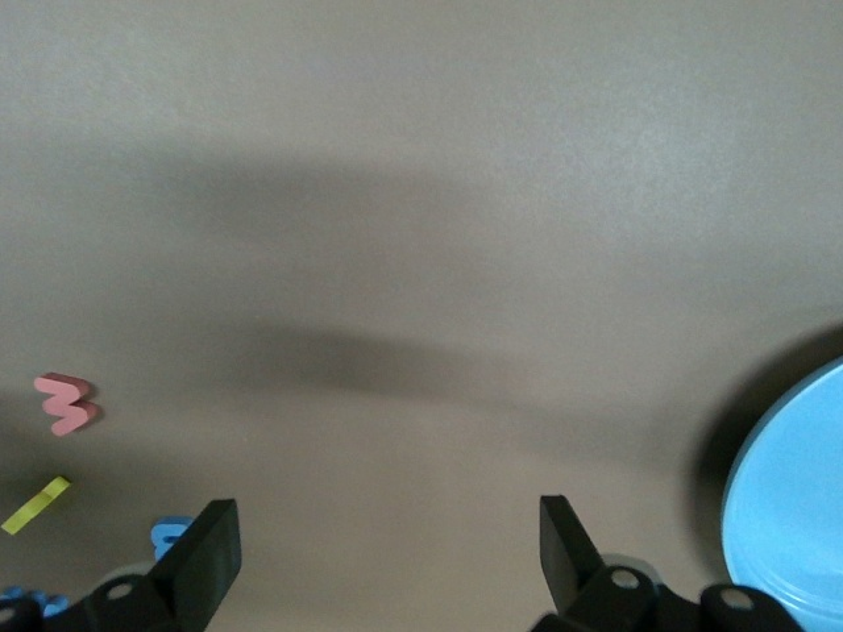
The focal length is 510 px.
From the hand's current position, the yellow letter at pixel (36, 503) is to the left.
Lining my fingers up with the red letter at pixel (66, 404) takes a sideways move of 18.7 centimetres to the left.
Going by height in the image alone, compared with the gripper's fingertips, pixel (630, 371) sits higher.
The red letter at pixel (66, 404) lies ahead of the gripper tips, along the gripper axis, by 11.9 centimetres.
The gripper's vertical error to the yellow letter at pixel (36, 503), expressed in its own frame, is 6.2 centimetres down.
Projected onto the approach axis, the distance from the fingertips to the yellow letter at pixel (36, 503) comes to 12.3 centimetres.
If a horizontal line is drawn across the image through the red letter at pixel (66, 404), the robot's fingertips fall below it.
